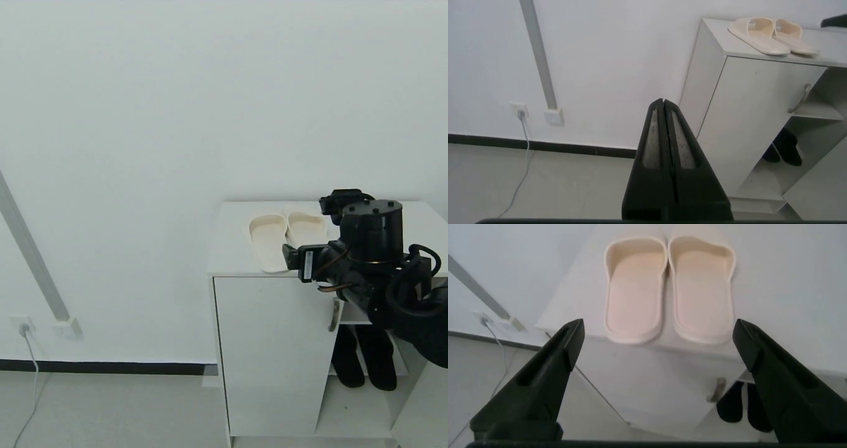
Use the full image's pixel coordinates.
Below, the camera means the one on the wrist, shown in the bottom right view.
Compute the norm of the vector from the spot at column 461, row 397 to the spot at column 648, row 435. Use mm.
roughly 923 millimetres

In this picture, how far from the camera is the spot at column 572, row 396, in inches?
roughly 36.3 inches

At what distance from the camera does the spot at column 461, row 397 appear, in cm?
roughly 97.3 centimetres

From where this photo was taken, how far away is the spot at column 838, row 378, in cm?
roughly 23.6 centimetres

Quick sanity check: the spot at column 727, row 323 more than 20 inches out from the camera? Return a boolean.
false

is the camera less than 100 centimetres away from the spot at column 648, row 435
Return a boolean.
true

